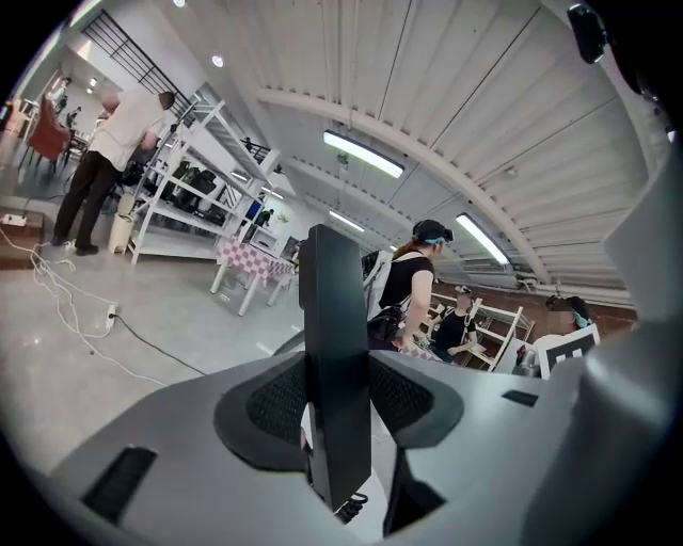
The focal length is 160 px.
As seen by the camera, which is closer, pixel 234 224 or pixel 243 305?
pixel 243 305

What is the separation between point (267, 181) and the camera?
2686 mm

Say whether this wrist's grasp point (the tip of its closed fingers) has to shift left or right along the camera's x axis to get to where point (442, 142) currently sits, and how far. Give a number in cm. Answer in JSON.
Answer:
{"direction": "right", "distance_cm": 119.5}

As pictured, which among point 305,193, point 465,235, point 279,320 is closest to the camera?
point 279,320

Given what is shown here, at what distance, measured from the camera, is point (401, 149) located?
1557mm

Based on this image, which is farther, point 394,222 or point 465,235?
point 394,222

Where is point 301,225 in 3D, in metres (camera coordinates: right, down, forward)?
(-1.117, -1.629, 4.917)

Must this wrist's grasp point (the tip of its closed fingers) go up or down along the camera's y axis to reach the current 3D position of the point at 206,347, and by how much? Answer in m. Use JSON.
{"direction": "down", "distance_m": 0.511}

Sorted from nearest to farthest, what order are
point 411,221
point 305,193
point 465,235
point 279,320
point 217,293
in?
point 217,293 → point 279,320 → point 465,235 → point 411,221 → point 305,193

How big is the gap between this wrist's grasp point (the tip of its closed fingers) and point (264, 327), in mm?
2002

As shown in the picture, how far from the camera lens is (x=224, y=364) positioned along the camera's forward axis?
39.78 inches

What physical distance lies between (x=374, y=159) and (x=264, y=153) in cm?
646.0

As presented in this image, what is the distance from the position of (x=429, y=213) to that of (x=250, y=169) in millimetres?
3519

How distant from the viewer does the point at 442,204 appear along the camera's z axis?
231.9 centimetres

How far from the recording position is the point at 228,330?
138.3 centimetres

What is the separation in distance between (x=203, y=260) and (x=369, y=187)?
353.3cm

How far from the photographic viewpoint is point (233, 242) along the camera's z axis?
1.649 m

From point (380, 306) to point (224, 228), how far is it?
140.76 inches

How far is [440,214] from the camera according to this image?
262.5 cm

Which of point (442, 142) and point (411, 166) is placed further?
point (411, 166)

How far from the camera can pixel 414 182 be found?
2278 millimetres

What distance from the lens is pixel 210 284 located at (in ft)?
6.195

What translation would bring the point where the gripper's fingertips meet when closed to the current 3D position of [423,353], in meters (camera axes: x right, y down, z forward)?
(0.805, 0.671, 1.221)

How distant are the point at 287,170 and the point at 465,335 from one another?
5.198 metres

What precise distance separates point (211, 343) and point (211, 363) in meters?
0.210

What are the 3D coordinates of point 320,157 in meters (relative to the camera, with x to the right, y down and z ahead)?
(-0.337, -2.523, 2.933)

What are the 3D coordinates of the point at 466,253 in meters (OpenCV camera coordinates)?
(3.029, -0.550, 3.144)
